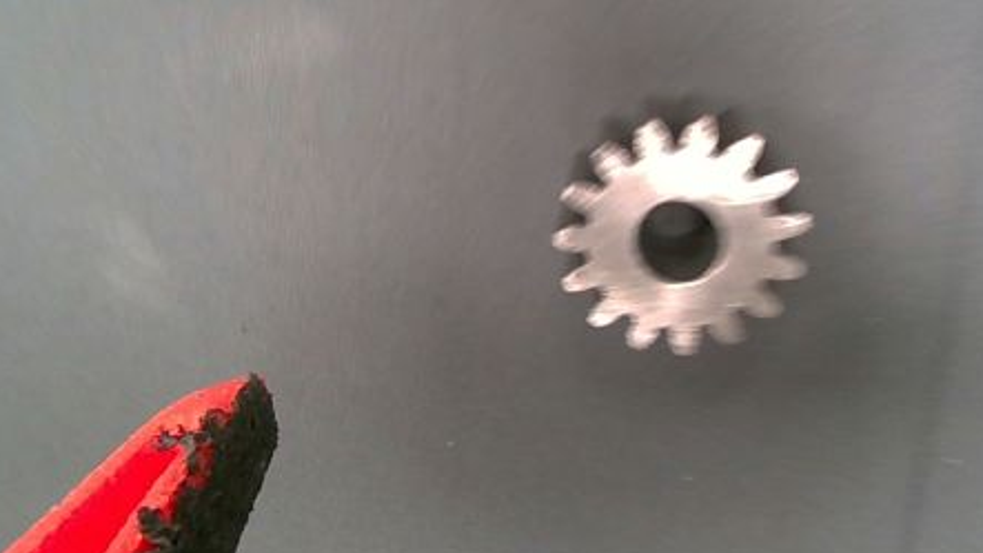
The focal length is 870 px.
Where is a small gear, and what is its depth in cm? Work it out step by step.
Position in the image: (697, 183)
Opposite edges: (666, 336), (699, 119)
Span in pixels = √((699 - 666)² + (336 - 119)²) = 219 px
True span ≈ 3.8 cm
Depth = focal length × true span / span in pixels = 870 × 3.8 / 219 = 15.1 cm
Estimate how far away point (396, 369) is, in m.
0.180
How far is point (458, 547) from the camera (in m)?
0.193
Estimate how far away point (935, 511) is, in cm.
18.6
